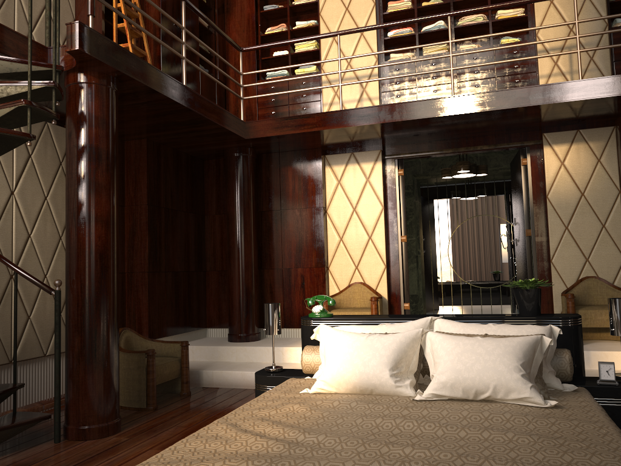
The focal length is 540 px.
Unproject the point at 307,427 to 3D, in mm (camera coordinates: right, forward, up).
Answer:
(-12, 1927, -696)

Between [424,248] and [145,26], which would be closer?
[145,26]

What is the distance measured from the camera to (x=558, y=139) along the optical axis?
490 centimetres

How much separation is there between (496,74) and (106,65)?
3.62m

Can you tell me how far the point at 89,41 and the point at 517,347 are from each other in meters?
2.76

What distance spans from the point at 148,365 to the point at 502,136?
3.78m

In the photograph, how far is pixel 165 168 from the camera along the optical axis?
517 centimetres

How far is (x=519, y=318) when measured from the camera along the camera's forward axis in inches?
112

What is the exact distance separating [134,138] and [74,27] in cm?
196

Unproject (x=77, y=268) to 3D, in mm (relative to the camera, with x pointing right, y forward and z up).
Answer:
(-1386, 3205, -211)

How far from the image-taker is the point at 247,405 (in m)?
2.29

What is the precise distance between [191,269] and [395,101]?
270 cm

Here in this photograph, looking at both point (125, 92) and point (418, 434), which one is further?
point (125, 92)

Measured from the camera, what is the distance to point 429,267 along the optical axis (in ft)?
23.2

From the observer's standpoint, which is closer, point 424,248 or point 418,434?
point 418,434

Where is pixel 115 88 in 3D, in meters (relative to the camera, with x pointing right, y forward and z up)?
(-1.24, 3.41, 0.92)

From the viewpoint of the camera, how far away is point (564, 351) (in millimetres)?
2618

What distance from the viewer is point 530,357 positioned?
223 centimetres

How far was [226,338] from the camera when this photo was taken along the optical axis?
5627 millimetres

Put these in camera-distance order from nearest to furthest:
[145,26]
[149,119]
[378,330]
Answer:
[378,330] < [149,119] < [145,26]

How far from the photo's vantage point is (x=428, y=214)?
23.3 feet

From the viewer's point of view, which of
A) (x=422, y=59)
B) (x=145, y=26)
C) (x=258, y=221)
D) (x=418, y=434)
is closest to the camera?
(x=418, y=434)

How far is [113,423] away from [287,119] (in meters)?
2.94
